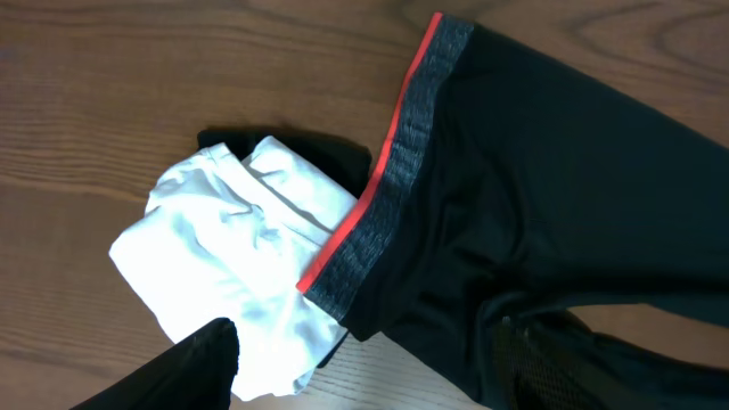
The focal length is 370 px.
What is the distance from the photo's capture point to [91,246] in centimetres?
41.3

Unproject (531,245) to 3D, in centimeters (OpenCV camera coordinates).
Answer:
(17.2, 4.2, 38.7)

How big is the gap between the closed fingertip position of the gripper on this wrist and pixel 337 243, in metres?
0.22

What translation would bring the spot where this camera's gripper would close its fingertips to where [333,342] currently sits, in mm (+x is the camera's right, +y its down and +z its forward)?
(-28, 84, 222)

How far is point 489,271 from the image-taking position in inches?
15.19

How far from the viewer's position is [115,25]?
436 millimetres

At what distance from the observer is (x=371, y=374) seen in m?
0.39

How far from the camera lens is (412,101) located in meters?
0.40

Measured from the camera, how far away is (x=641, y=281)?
378 millimetres

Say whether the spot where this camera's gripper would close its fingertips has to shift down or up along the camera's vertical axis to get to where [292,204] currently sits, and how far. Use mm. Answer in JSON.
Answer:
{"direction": "up", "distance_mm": 34}

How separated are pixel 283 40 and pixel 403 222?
252 millimetres

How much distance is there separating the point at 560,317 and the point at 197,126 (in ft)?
1.46

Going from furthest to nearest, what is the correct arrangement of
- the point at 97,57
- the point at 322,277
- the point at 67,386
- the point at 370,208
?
the point at 97,57
the point at 67,386
the point at 370,208
the point at 322,277

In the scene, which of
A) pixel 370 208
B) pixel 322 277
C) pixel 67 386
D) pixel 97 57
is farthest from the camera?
pixel 97 57

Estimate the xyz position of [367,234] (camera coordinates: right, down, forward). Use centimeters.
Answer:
(0.0, 2.5, 32.6)

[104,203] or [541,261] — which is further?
[104,203]

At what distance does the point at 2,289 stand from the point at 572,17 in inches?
27.88

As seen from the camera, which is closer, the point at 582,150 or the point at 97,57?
the point at 582,150

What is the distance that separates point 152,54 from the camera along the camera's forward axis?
1.412ft

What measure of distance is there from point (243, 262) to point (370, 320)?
0.404 feet

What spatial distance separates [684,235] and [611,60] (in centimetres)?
20.0

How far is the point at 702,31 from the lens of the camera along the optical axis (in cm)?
39.7

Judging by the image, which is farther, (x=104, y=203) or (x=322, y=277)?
(x=104, y=203)

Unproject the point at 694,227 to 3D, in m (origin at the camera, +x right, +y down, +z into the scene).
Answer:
(0.338, 0.023, 0.378)

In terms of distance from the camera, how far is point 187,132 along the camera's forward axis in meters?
0.42

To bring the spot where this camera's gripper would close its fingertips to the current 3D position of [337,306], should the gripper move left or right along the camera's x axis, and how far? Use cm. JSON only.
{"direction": "left", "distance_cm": 2.3}

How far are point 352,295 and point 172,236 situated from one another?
16.1cm
